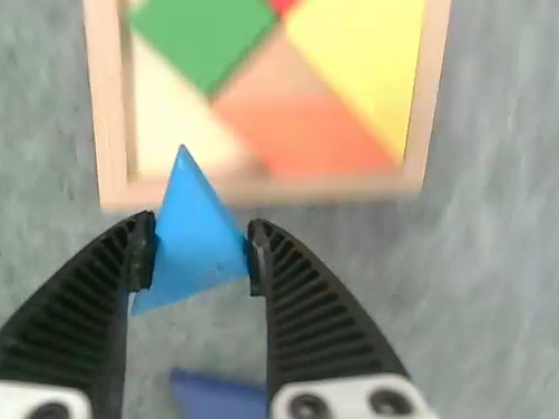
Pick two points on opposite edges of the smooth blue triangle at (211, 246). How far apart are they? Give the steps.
Real span: about 2.2 cm
Edge pixels: (156, 230), (245, 256)
Span in the image = sqrt((245 - 156)^2 + (256 - 230)^2) = 93 px
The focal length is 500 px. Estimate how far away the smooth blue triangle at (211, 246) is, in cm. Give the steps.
Distance = focal length * real span / span in the image = 500 * 2.2 / 93 = 11.8 cm
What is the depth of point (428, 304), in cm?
23.1
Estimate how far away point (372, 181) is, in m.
0.19
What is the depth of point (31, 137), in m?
0.17
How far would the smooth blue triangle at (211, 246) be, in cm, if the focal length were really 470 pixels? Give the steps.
Distance = focal length * real span / span in the image = 470 * 2.2 / 93 = 11.1 cm
